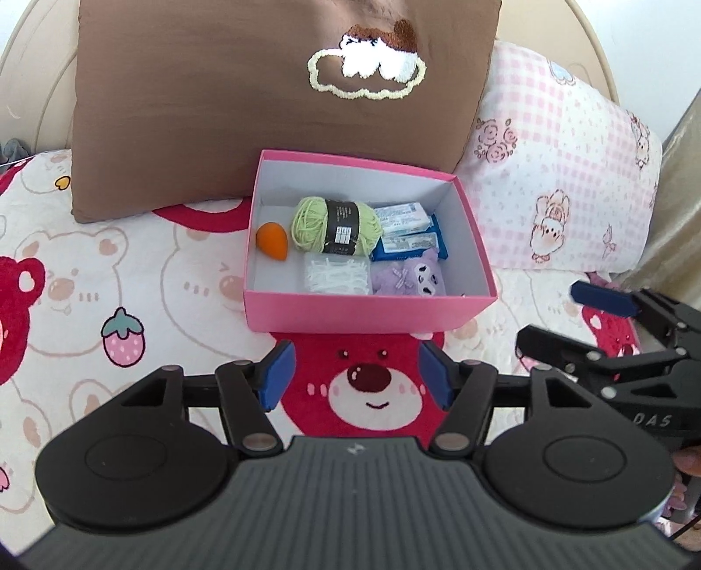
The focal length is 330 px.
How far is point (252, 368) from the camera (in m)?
0.102
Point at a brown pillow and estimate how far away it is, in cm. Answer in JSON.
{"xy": [183, 90], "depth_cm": 32.8}
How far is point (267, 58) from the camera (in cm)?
33.8
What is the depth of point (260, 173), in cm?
39.8
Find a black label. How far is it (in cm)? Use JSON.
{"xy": [344, 218], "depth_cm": 40.9}
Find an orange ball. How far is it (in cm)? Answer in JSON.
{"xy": [271, 236], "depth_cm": 41.4}
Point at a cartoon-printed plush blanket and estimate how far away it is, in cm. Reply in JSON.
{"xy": [103, 303], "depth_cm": 33.2}
